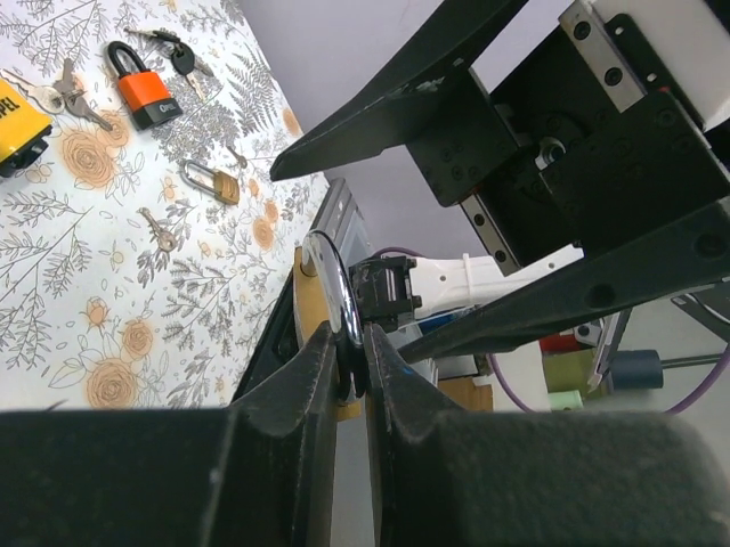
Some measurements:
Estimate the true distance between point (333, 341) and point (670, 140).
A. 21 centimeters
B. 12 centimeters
B
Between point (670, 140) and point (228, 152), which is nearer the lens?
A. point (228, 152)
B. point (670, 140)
B
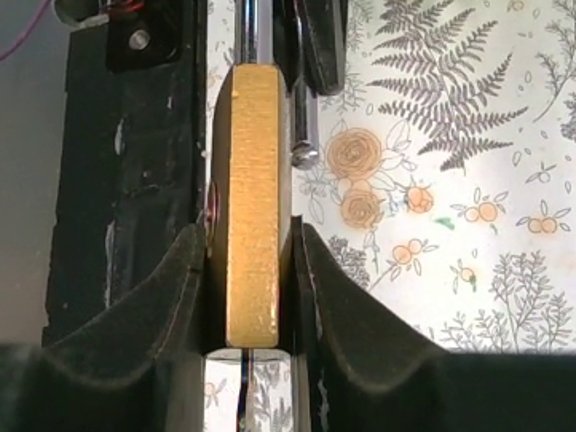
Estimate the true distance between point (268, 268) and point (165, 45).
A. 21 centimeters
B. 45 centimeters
B
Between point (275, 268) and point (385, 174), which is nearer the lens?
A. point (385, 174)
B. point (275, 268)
B
